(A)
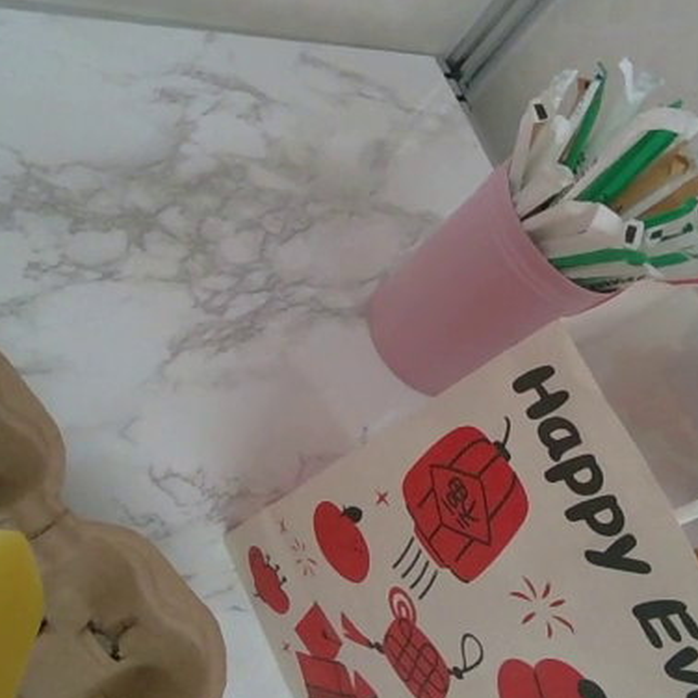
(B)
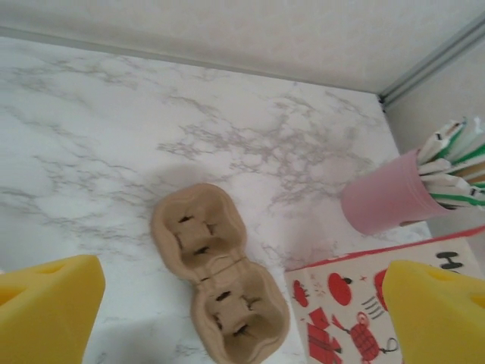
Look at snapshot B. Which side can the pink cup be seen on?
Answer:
right
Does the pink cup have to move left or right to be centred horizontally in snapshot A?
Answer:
left
